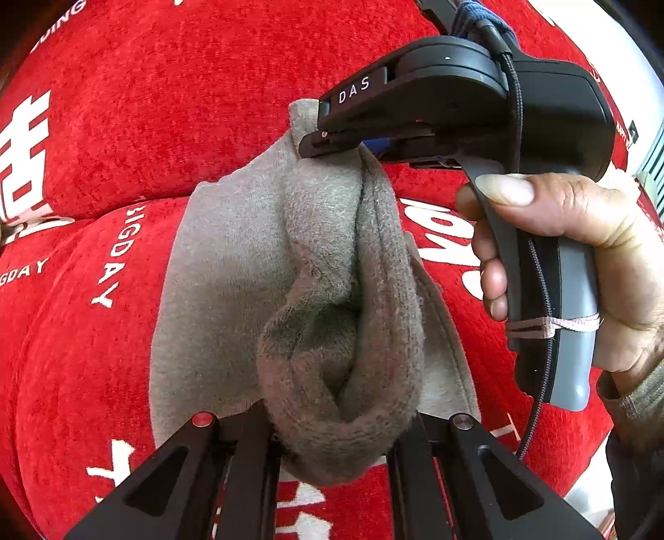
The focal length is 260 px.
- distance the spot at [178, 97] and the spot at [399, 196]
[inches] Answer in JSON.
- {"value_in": 13.0}
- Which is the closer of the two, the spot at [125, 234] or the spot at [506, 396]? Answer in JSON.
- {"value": "spot at [506, 396]"}
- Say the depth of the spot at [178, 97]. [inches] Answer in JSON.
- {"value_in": 7.3}
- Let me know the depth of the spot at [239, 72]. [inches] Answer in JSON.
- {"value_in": 7.4}
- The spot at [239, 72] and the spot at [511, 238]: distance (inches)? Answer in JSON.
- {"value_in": 11.2}
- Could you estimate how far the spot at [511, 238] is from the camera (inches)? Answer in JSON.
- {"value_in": 3.1}
